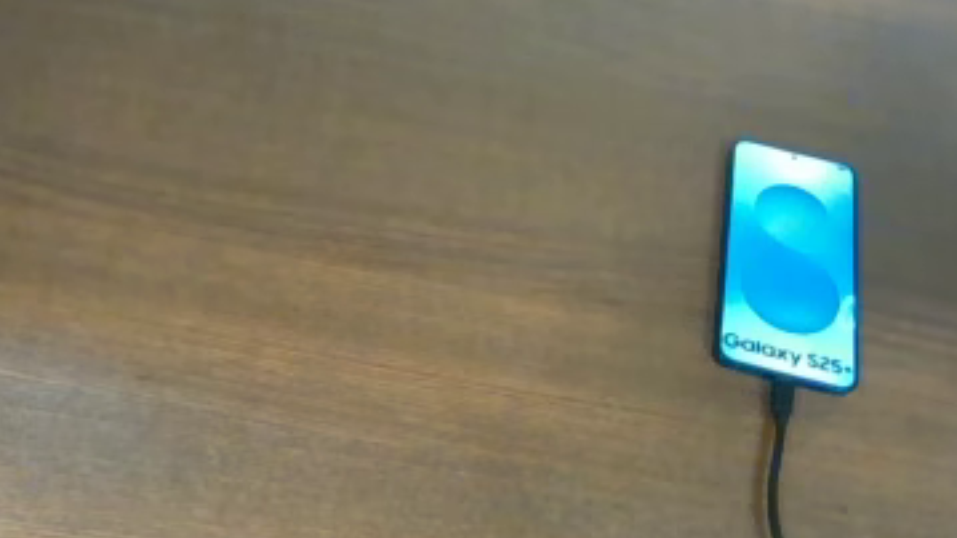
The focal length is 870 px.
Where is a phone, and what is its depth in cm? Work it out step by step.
Position in the image: (790, 233)
Edges: (724, 261), (857, 272)
Apparent size = √((857 − 724)² + (272 − 261)²) = 133 px
Actual size ≈ 7.6 cm
Depth = focal length × actual size ÷ apparent size = 870 × 7.6 ÷ 133 = 49.7 cm
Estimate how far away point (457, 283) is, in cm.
46.1
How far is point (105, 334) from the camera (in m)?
0.427
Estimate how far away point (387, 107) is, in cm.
51.1
